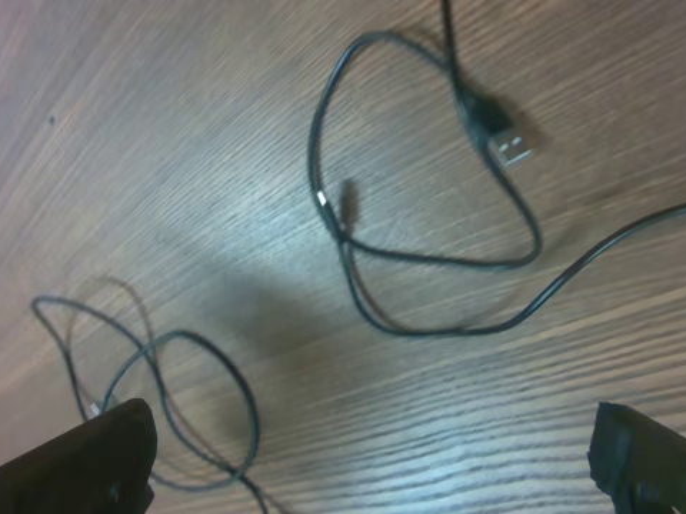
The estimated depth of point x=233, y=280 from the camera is 30.1 cm.
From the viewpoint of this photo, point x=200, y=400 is 35.2 cm away.
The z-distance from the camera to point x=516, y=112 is 18.7 cm.
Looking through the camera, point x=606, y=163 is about 17.3 cm away.
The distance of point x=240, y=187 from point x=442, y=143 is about 12.7 cm.
